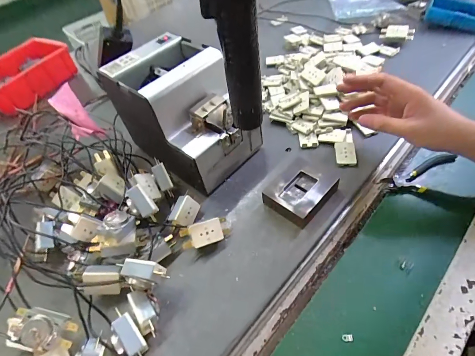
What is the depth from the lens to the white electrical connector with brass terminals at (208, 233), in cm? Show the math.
Edges: (180, 237), (230, 222)
Real span across the line of sight: about 6.4 cm
Span in pixels = sqrt((230 - 180)^2 + (237 - 222)^2) = 52 px
Focal length: about 290 px
Distance = focal length * real span / span in pixels = 290 * 6.4 / 52 = 35.7 cm
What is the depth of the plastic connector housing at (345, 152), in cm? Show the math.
Edges: (345, 141), (345, 165)
Real span across the line of sight: about 3.6 cm
Span in pixels = 165 - 141 = 24 px
Distance = focal length * real span / span in pixels = 290 * 3.6 / 24 = 43.5 cm
